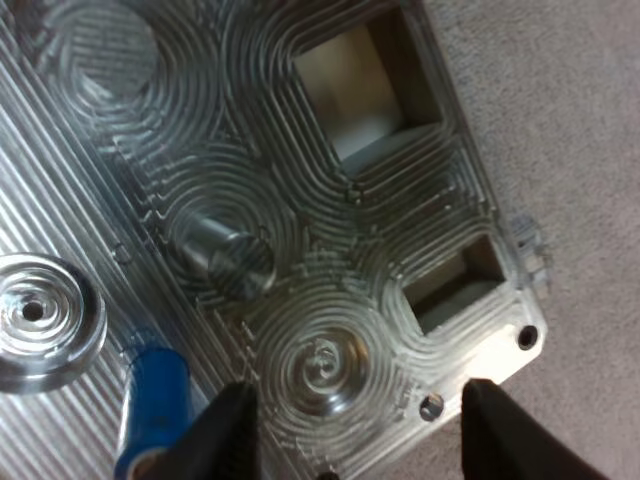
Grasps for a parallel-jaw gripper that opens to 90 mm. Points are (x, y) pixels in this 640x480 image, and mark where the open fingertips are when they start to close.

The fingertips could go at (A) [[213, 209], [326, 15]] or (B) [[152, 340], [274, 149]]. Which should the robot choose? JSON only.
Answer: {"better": "B", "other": "finger_hits_object"}

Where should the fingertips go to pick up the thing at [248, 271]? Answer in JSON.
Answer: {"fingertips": [[171, 300], [264, 194]]}

